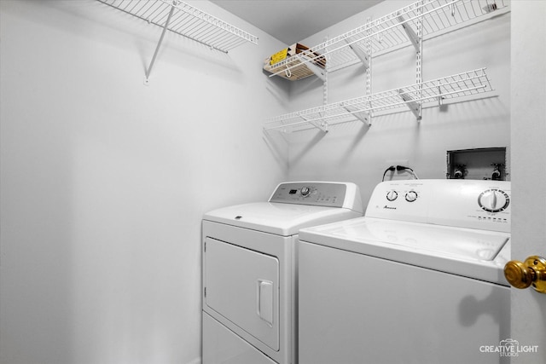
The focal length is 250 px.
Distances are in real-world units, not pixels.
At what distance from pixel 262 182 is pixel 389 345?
4.83 ft

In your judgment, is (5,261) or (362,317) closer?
(362,317)

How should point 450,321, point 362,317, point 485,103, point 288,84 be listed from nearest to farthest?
point 450,321 → point 362,317 → point 485,103 → point 288,84

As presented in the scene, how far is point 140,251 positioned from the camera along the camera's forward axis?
144cm

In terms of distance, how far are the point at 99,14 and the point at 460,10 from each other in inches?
75.9

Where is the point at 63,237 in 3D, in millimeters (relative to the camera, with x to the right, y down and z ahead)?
(-987, 261, 1195)

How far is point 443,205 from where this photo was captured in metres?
1.16

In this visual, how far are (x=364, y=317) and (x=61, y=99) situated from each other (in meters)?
1.59

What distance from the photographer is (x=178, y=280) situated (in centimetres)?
158

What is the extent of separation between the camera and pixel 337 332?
0.93 m

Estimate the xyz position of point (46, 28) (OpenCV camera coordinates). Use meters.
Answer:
(-1.03, -0.70, 1.16)

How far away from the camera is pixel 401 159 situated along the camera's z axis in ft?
5.33

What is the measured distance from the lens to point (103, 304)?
131 centimetres

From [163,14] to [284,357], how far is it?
191 cm

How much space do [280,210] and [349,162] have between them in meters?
0.73

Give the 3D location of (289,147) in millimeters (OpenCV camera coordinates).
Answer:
(153, -322, 2338)

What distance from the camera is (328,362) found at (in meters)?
0.96

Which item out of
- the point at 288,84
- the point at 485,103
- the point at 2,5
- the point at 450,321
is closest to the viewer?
the point at 450,321

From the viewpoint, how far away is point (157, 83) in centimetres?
150

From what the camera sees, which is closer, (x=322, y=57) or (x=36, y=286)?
(x=36, y=286)

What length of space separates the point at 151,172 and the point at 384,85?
1.59 meters

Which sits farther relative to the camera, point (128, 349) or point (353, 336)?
point (128, 349)

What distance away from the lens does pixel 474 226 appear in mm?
1046
